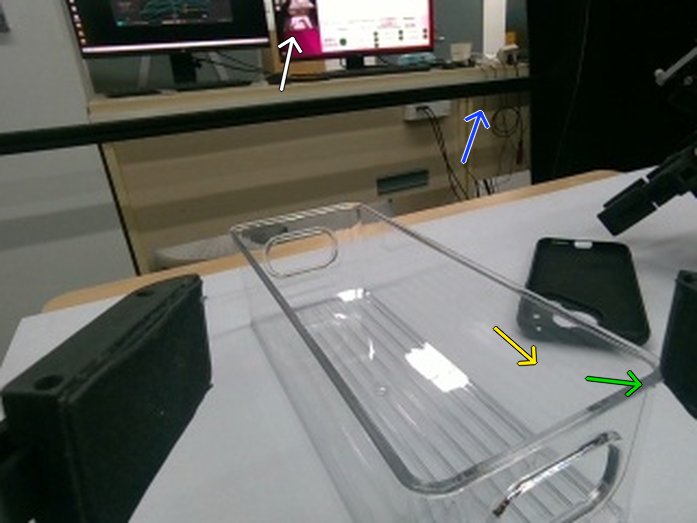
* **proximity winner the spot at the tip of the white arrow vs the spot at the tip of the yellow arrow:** the spot at the tip of the yellow arrow
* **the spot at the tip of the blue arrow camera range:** 1703mm
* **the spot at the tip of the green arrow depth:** 137mm
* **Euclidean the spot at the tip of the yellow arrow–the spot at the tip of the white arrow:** 1808mm
